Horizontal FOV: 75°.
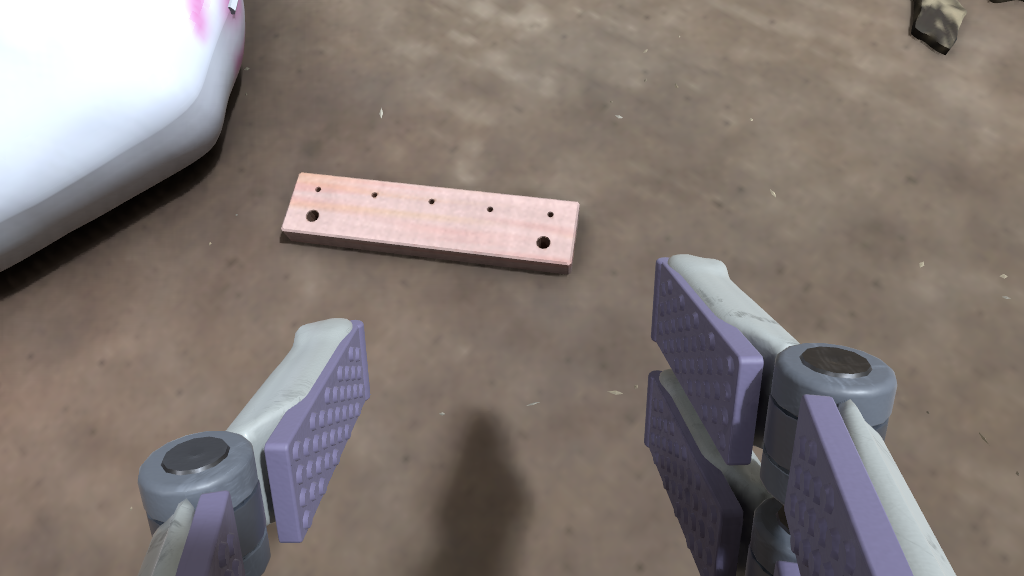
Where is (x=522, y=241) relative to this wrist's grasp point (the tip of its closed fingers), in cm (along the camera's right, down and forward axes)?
(0.5, -3.9, 13.2)

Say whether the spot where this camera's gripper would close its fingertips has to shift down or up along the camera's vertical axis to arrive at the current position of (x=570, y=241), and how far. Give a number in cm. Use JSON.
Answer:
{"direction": "up", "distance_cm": 3.9}

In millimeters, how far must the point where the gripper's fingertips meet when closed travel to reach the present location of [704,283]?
42

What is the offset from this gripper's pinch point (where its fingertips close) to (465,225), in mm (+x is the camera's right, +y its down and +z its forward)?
(-18, -45, 137)

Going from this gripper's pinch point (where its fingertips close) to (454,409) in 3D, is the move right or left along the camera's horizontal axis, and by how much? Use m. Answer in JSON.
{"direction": "left", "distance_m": 0.021}

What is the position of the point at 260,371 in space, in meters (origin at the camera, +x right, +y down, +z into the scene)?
(-0.099, 0.033, 0.261)

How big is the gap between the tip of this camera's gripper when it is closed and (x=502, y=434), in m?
0.12

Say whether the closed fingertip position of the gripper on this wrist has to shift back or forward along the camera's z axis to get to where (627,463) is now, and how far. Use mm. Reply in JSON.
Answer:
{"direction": "forward", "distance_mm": 108}

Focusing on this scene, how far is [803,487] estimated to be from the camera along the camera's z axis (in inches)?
2.99

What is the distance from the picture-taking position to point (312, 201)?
27.5cm

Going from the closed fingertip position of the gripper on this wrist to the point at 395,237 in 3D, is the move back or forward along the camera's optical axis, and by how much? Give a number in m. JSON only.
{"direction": "forward", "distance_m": 0.137}

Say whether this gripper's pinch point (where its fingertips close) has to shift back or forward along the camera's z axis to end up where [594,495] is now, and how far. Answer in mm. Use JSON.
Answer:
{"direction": "forward", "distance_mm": 105}

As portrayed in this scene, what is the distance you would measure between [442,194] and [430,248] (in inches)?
0.95

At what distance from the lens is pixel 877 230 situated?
0.862 feet

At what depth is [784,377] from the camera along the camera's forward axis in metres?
0.09

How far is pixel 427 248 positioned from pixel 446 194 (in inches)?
0.97

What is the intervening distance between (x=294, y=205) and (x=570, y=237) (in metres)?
0.12

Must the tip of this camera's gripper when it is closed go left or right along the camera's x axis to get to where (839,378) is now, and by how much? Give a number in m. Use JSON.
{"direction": "right", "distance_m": 0.042}

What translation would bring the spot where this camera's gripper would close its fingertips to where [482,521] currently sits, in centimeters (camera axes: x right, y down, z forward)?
(-1.0, 6.2, 10.5)

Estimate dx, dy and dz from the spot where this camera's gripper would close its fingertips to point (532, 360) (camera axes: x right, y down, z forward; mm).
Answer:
(8, 7, 125)
